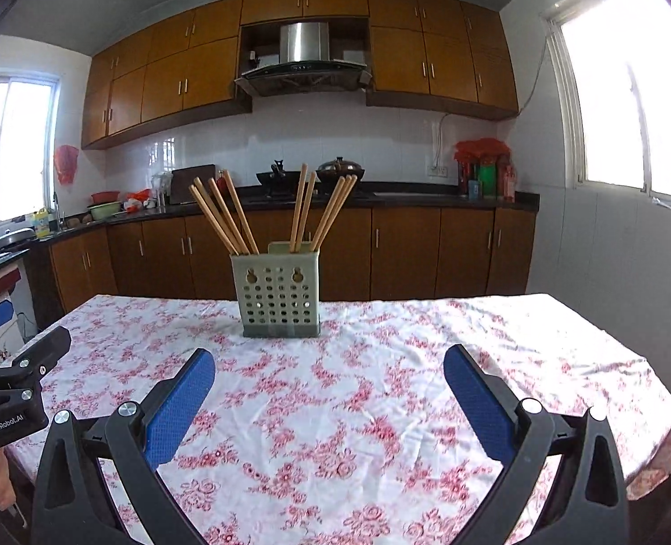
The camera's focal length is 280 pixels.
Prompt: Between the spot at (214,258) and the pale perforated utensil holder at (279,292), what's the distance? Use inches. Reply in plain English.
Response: distance from the spot at (214,258) to the pale perforated utensil holder at (279,292) is roughly 53.4 inches

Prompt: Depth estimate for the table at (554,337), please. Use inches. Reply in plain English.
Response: Looking through the camera, the table at (554,337) is about 15.0 inches away.

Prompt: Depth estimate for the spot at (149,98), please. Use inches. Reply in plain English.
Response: Looking through the camera, the spot at (149,98) is about 55.4 inches away.

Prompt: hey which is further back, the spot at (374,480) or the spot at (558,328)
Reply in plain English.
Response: Comparing how far the spot at (374,480) and the spot at (558,328) are from the camera, the farther is the spot at (558,328).

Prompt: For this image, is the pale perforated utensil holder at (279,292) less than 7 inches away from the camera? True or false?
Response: false

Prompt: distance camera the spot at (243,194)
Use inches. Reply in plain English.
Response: The depth at the spot at (243,194) is 78.1 inches.

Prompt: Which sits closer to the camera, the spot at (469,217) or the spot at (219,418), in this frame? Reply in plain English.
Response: The nearer to the camera, of the spot at (469,217) and the spot at (219,418), is the spot at (219,418).

